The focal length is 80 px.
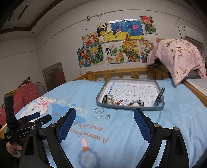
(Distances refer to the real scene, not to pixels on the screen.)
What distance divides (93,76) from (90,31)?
2.713 feet

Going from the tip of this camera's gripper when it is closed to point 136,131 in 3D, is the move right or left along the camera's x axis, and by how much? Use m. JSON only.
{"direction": "right", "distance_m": 0.110}

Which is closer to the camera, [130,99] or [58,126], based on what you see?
[58,126]

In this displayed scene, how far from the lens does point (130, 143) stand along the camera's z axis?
187 mm

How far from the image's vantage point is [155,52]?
2.108 ft

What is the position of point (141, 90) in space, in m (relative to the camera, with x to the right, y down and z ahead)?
(0.230, 0.018, 0.452)

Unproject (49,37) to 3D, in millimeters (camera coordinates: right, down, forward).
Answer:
(-1376, -1259, 1369)

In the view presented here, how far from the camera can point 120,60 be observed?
1.21 m

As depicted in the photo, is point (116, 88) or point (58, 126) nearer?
point (58, 126)

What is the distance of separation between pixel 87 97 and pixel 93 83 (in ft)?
0.51

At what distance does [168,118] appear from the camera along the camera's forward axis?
21.1cm

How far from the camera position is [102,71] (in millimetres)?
1337

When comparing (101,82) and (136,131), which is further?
(101,82)

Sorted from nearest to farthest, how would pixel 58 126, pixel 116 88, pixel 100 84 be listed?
pixel 58 126 → pixel 116 88 → pixel 100 84

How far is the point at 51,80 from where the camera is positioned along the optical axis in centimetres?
182.4

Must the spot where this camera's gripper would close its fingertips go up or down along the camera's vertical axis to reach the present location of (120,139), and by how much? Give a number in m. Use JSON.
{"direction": "down", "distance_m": 0.128}

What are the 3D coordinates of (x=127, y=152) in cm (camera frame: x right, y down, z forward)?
(6.5, 18.1, 15.9)

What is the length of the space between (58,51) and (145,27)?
179.1 centimetres

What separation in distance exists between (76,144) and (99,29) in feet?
4.80

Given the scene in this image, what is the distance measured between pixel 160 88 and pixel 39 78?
279.5cm

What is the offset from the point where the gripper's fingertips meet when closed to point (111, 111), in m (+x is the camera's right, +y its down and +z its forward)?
(0.033, 0.078, 0.233)

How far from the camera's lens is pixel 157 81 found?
489mm

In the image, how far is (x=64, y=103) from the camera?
1.315 feet

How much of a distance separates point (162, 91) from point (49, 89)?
2552 millimetres

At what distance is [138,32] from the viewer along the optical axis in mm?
948

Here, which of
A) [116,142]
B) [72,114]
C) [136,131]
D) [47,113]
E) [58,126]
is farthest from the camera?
[47,113]

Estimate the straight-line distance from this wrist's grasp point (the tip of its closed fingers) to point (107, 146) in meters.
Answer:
0.15
